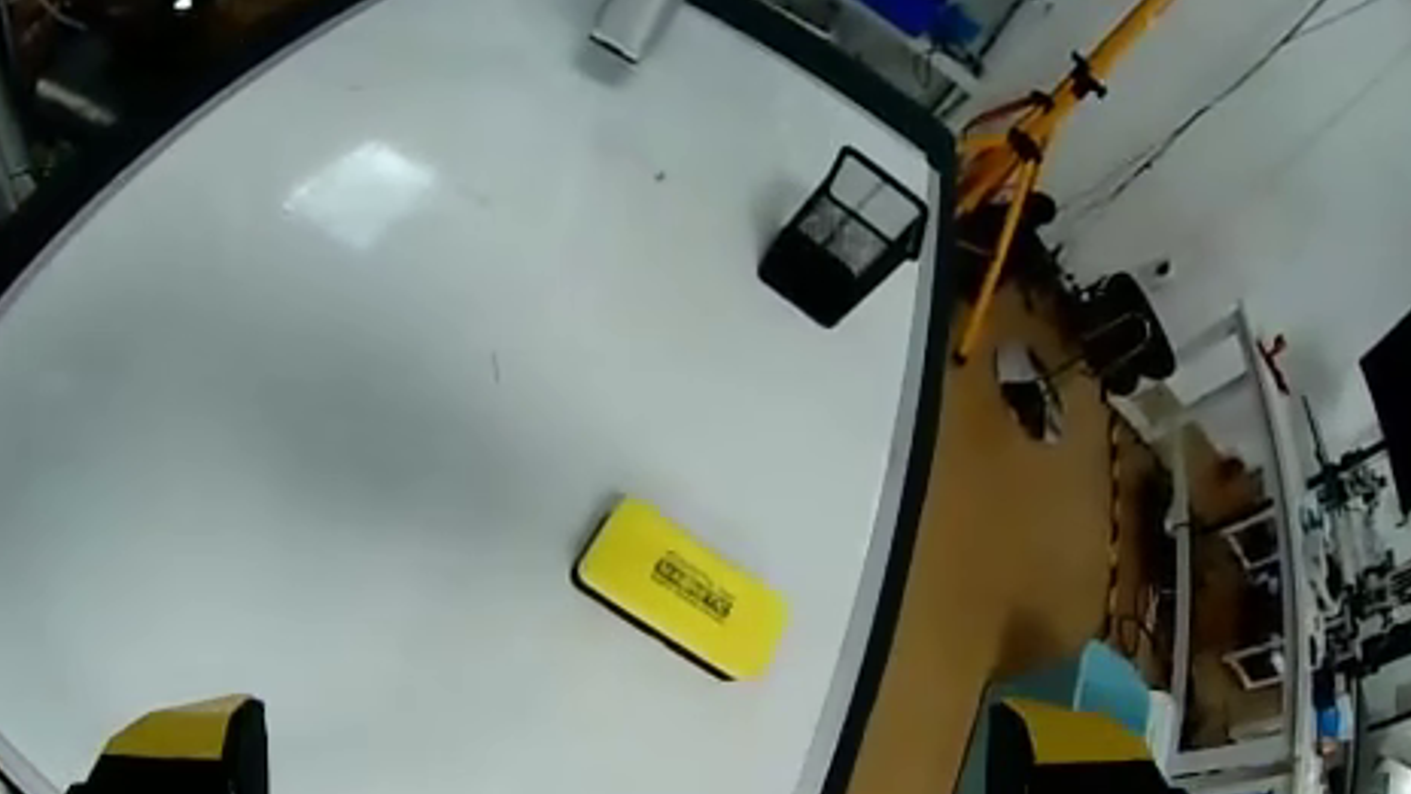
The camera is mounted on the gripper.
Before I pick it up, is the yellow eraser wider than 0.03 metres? yes
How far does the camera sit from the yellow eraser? ~0.315 metres
